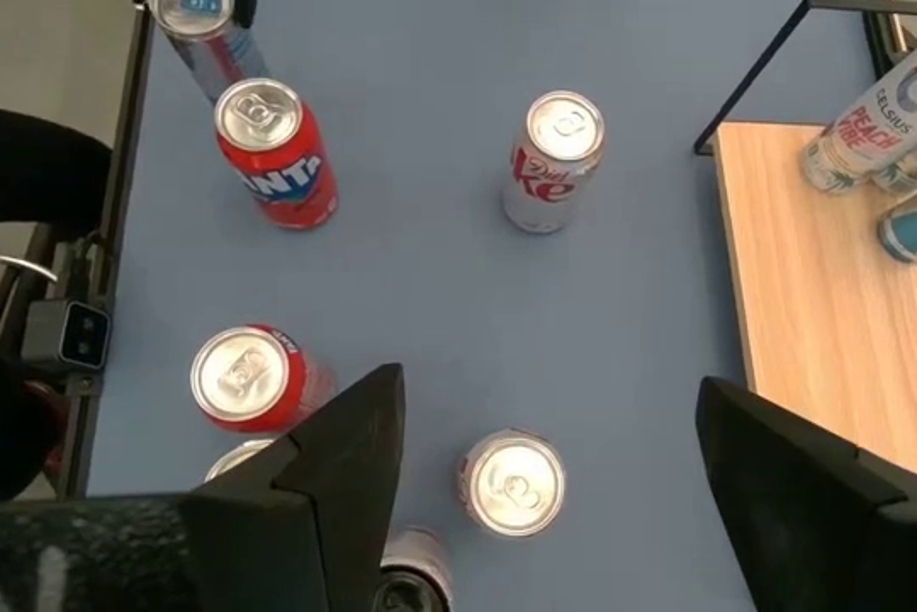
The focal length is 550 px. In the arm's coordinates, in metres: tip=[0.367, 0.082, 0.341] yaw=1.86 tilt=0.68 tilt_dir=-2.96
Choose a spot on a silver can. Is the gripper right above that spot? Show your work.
Silver can: pixel (511, 481)
Where the gripper would land: (490, 458)
Offset right in the picture: about 0.012 m
Offset up in the picture: about -0.014 m
Picture right, in the arm's axes = (cos(yaw), sin(yaw)) = (cos(1.86), sin(1.86)) = (-0.285, 0.958)
Picture up, in the arm's axes = (-sin(yaw), cos(yaw)) = (-0.958, -0.285)
Move = offset right * picture right + offset up * picture up = 0.012 * (-0.285, 0.958) + (-0.014) * (-0.958, -0.285) = (0.010, 0.015) m
New position = tip + move = (0.367, 0.082) + (0.010, 0.015) = (0.377, 0.097) m
Distance to move = sqrt(0.010^2 + 0.015^2) = 0.018 m
Lined up (within 0.02 m)? 0.018 < 0.02, so yes
